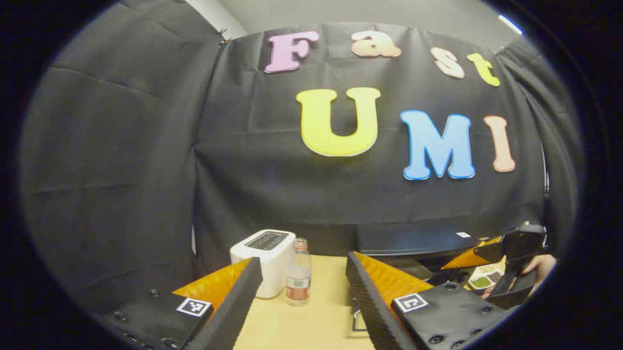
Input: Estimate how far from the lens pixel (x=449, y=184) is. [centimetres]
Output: Looks like 63.6 cm.
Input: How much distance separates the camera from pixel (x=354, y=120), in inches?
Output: Somewhere near 29.2 in.
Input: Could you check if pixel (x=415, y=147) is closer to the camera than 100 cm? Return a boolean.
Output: True
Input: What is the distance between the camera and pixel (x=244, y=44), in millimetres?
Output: Maybe 910 mm.
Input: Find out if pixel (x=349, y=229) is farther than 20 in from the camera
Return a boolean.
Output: True
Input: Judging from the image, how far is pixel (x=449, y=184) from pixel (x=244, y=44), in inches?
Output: Best guess: 57.2 in.
